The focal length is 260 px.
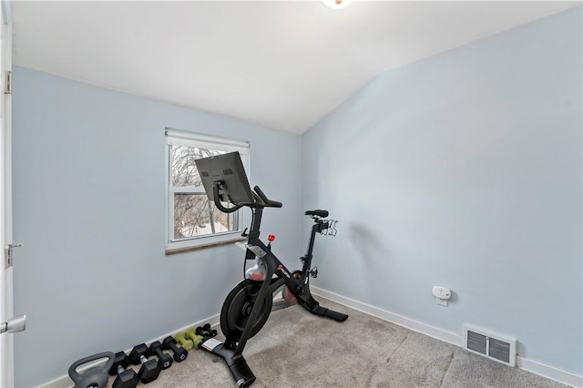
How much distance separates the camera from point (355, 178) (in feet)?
9.43

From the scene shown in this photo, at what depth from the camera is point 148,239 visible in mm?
2064

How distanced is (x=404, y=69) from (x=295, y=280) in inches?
88.5

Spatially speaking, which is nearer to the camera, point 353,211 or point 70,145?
point 70,145

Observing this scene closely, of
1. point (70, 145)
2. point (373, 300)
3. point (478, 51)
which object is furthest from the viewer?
point (373, 300)

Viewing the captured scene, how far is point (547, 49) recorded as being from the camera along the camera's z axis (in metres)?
1.82

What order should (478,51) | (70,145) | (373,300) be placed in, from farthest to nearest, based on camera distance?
(373,300) → (478,51) → (70,145)

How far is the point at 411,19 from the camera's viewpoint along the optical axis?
185cm

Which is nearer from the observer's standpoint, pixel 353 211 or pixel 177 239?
pixel 177 239

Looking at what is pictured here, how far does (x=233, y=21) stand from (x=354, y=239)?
228 cm

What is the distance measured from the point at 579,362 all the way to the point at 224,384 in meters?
2.37

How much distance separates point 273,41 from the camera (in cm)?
188

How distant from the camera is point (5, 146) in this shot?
1223 millimetres

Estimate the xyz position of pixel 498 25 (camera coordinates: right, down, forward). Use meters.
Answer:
(1.52, -1.24, 1.91)

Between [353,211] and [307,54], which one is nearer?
[307,54]

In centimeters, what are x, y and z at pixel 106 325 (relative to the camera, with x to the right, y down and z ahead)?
(-132, 94, 187)

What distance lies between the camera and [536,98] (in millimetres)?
1859

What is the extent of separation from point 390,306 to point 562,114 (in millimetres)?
2054

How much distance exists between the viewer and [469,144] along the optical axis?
214cm

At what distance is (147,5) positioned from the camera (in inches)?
56.9

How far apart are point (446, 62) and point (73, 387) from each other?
3.68 meters

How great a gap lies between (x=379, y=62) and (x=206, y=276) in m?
2.55

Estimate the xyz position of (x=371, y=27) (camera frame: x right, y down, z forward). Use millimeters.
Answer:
(585, -1221, 1918)
